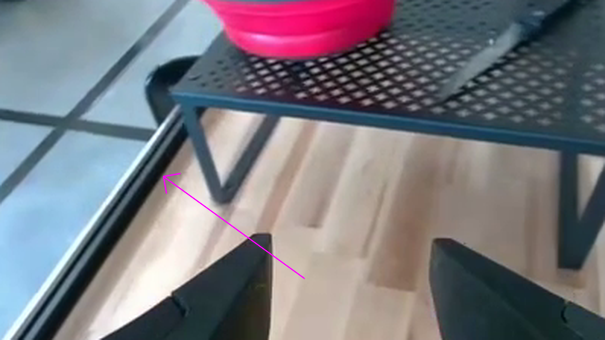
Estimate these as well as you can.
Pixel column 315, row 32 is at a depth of 14in.
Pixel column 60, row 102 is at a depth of 88in.
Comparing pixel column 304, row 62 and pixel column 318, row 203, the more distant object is pixel column 318, row 203.
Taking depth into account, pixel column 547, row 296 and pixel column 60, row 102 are 97in apart.
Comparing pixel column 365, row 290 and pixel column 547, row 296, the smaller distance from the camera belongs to pixel column 547, row 296.
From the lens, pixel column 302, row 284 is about 16in away.
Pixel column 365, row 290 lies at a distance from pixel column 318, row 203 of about 4in.
